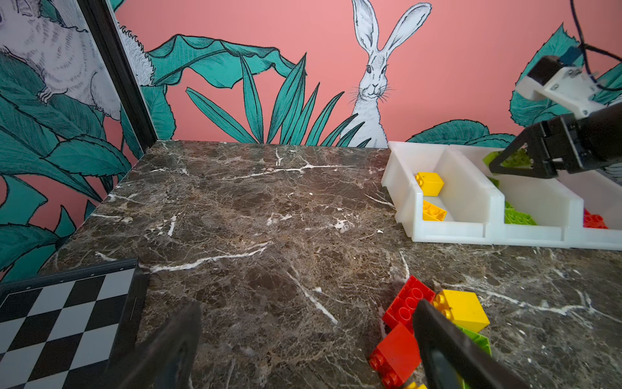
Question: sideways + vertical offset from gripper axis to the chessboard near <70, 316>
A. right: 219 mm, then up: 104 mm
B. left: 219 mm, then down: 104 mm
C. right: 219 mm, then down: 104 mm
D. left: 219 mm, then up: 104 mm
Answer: B

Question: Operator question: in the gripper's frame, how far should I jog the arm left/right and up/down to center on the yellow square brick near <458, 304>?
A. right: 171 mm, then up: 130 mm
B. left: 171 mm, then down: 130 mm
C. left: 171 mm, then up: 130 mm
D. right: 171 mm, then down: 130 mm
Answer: D

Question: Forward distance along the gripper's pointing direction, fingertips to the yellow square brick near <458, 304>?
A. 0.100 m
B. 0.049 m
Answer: A

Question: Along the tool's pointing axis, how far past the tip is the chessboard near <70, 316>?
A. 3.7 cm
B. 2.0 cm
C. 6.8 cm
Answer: C

